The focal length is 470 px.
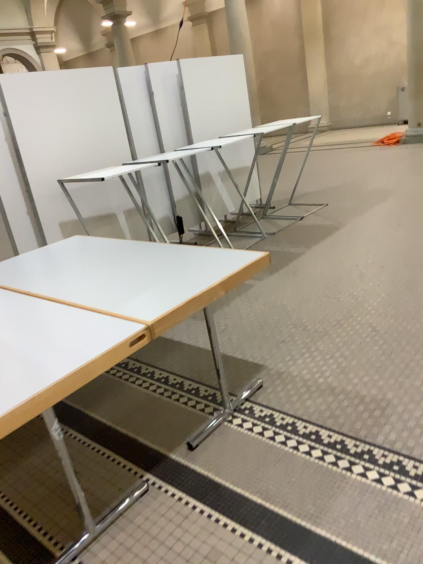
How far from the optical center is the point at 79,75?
13.6 feet

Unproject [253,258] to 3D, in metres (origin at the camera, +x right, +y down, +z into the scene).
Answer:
(0.21, -0.09, 2.31)

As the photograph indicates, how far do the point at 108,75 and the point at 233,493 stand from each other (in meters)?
3.86

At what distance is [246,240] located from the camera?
495 cm

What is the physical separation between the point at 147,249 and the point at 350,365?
132cm

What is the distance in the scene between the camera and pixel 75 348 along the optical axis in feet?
5.64

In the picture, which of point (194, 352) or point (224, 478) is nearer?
point (224, 478)

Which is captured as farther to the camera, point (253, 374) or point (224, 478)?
point (253, 374)

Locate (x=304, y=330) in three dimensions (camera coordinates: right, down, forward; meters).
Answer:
(0.61, 0.36, 3.06)

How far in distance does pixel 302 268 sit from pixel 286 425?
2016mm

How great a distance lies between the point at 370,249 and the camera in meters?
4.23

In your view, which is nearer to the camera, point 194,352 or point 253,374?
point 253,374

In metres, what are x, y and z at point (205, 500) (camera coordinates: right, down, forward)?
(-0.02, 0.90, 1.88)

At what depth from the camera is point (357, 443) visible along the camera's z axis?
80.4 inches

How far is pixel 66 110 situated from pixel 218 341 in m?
2.48

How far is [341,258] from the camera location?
4.14 m

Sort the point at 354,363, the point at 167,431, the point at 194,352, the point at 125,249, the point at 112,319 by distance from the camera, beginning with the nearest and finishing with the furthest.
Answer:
1. the point at 112,319
2. the point at 167,431
3. the point at 354,363
4. the point at 125,249
5. the point at 194,352

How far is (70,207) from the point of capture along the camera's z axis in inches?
162

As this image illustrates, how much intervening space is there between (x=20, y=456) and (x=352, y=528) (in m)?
1.58

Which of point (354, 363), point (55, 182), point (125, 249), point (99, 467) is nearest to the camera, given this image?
point (99, 467)

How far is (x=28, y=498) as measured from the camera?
205 centimetres

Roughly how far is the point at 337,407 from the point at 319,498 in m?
0.56

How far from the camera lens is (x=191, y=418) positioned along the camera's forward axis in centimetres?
239
